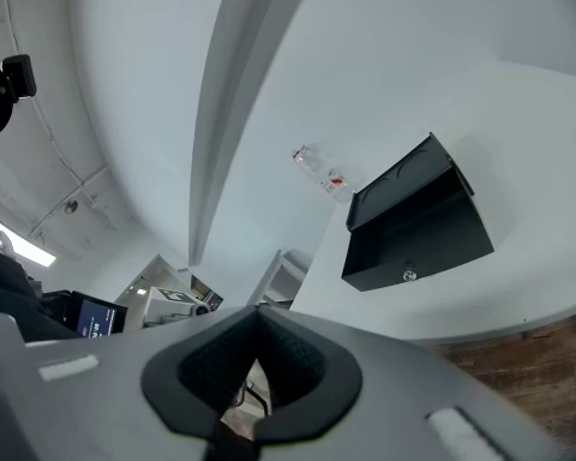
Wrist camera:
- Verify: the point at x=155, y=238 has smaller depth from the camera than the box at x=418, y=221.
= no
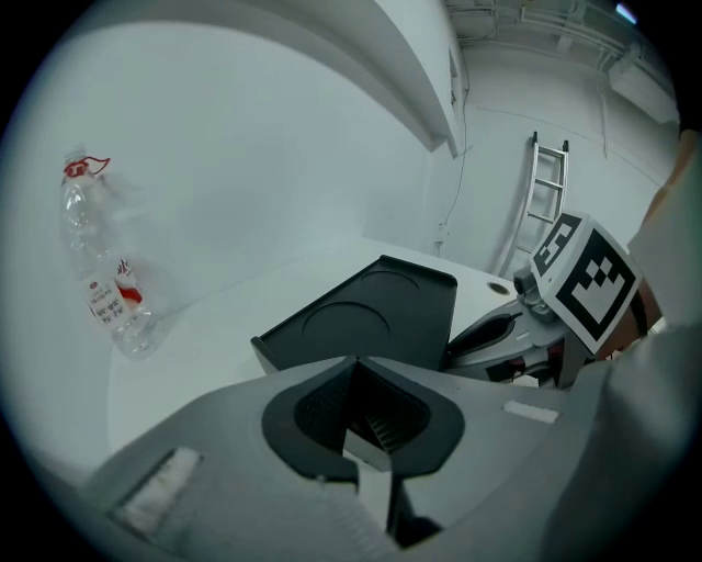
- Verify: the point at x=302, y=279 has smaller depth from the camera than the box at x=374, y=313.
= no
